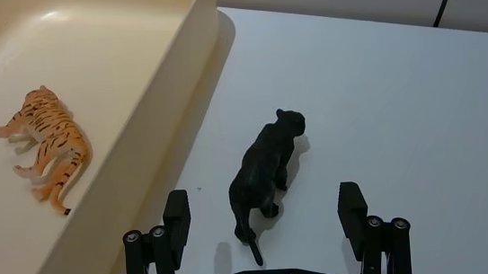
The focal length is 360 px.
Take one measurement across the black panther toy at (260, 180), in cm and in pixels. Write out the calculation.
Real span ~ 9.0 cm
Opposite edges: (241, 241), (283, 111)
Span in the image = sqrt((283 - 241)**2 + (241 - 111)**2) = 137 px
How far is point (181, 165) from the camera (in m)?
0.271
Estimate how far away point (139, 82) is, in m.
0.324
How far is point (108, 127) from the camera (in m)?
0.296
